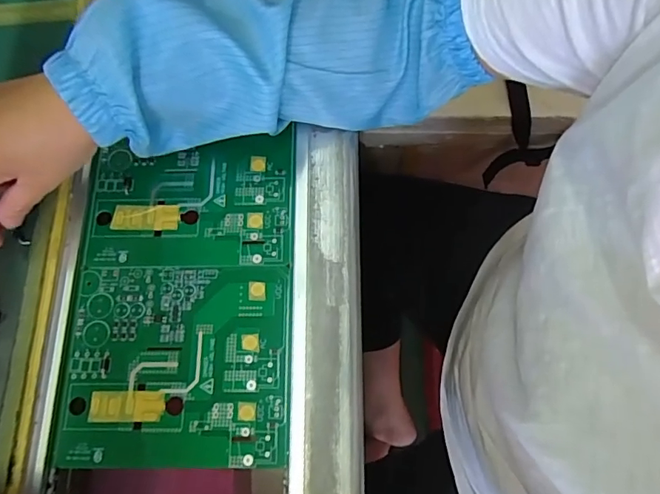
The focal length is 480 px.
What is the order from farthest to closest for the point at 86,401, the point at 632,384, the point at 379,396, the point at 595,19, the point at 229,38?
1. the point at 379,396
2. the point at 86,401
3. the point at 229,38
4. the point at 595,19
5. the point at 632,384

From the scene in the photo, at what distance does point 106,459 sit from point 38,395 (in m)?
0.070

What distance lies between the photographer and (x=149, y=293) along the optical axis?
36.5 cm

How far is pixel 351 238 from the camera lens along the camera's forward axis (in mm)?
356

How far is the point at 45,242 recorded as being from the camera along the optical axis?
1.210ft

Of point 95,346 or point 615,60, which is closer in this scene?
point 615,60

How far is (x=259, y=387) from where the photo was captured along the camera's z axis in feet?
1.109

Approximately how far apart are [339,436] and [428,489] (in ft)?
1.009

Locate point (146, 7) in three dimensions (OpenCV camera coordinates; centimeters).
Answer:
(-11.3, -14.8, 29.8)

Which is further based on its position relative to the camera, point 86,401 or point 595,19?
point 86,401

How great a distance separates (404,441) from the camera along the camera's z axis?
2.828 feet

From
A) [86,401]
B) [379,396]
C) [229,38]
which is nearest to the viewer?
[229,38]

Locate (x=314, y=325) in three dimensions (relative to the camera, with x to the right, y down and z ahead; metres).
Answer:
(-0.011, 0.055, 0.337)

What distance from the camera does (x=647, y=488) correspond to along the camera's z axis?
192 mm

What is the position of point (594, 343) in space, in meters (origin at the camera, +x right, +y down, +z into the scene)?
(0.135, 0.049, 0.245)

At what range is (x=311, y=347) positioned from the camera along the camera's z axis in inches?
13.06

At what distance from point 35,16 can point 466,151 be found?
1.809 feet

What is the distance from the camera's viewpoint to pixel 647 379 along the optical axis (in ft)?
0.694

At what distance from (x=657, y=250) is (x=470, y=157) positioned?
55.3 cm

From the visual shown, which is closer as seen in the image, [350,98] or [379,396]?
[350,98]

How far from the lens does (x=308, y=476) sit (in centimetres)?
30.8

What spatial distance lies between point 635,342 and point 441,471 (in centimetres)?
40.0

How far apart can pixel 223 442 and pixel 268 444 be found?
0.101 feet
